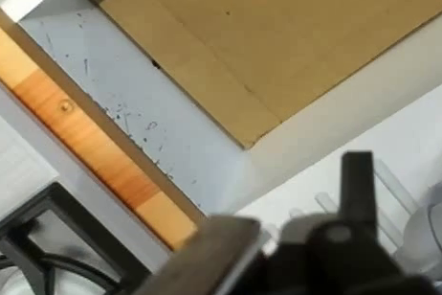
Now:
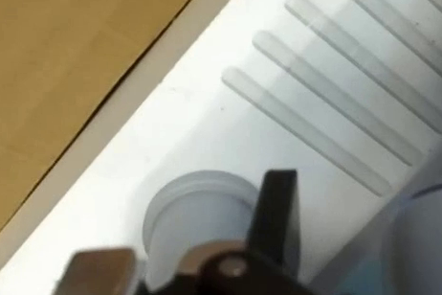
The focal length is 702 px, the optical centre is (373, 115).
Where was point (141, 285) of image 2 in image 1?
on the gripper
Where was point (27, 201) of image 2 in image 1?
[320, 101]
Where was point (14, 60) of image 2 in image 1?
out of view
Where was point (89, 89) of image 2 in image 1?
[396, 26]
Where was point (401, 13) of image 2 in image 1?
out of view
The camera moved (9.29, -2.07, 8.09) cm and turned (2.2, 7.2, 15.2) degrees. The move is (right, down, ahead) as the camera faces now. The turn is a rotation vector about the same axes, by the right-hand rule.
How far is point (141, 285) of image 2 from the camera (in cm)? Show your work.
Match in image 1: it moves with the camera, so can't triangulate
Estimated depth ≈ 10.7 cm
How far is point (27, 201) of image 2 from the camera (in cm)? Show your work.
Match in image 1: (320, 101)
Lens distortion: small
Corrected for the turn = (320, 101) rotated by (-2.2, -7.2, -15.2) degrees = (233, 154)
Shift in x = 233 - 27 = 206 px
Pixels from centre = 233 - 373 = -140 px
Depth = (focal length × move right - pixels from centre × move ahead) / shift = (702 × 9.29 - (-140) × 8.09) / 206 = (6521.58 - (-1132.6)) / 206 = 7654.18 / 206 = 37.2 cm
